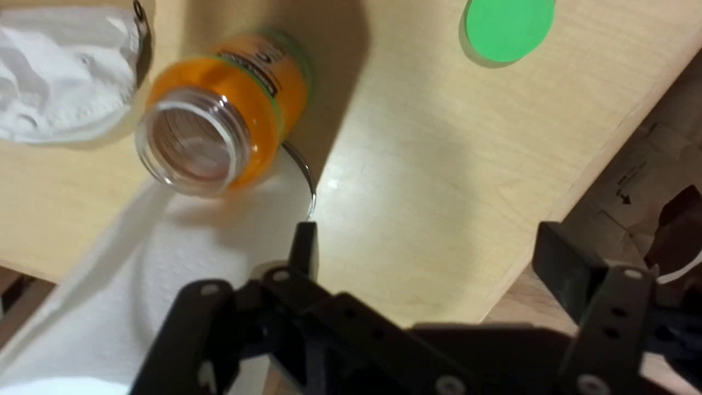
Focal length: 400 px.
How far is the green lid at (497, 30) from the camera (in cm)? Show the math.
Actual span ≈ 6.5 cm
Edges: (465, 30), (548, 30)
Apparent span = 548 − 465 = 83 px
Distance = focal length × actual span ÷ apparent span = 400 × 6.5 ÷ 83 = 31.3 cm
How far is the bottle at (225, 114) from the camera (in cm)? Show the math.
Actual span ≈ 8.1 cm
Edges: (200, 56), (253, 179)
Apparent span = √((253 − 200)² + (179 − 56)²) = 134 px
Distance = focal length × actual span ÷ apparent span = 400 × 8.1 ÷ 134 = 24.2 cm
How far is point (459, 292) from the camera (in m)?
0.499
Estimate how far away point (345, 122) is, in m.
0.411
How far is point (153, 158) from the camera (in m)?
0.250
